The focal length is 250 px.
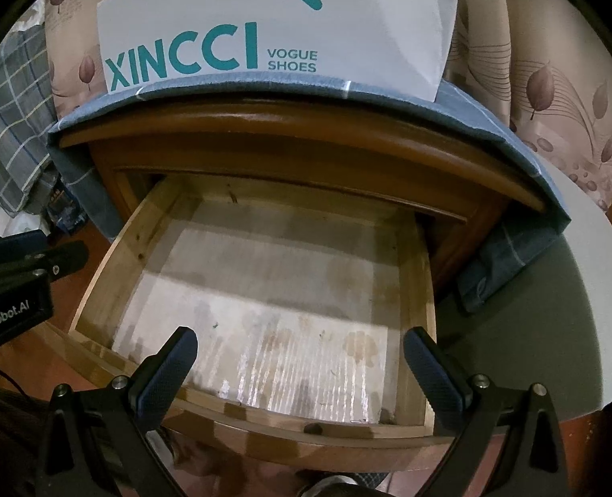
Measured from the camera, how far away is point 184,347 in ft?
0.29

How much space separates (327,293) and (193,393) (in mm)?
190

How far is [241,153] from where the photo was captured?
0.18 m

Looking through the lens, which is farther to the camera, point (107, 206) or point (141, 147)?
point (107, 206)

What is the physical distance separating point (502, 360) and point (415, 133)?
231mm

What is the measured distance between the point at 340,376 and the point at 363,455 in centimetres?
11.9

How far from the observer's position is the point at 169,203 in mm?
335

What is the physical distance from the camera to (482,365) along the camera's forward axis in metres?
0.20

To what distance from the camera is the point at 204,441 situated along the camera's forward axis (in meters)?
0.12

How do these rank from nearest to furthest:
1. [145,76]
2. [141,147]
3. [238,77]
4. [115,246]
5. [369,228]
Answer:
[238,77] → [145,76] → [141,147] → [115,246] → [369,228]

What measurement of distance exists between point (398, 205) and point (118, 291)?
0.33m

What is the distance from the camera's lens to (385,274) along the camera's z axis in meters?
0.32

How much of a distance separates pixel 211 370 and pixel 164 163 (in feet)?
0.71

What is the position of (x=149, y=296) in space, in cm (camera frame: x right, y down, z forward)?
(-20.3, 6.1, 27.0)

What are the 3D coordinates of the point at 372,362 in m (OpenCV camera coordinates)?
(0.074, 0.125, 0.247)

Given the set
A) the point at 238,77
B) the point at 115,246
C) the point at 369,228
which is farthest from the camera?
the point at 369,228

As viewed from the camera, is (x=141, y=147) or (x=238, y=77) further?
(x=141, y=147)

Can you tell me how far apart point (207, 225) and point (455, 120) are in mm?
337

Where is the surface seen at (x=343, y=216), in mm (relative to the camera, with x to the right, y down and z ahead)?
(56, -48, 368)

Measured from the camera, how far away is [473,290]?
225 millimetres

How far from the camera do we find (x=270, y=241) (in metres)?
0.34

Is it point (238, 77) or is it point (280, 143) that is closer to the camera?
point (238, 77)

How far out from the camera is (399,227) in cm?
35.0
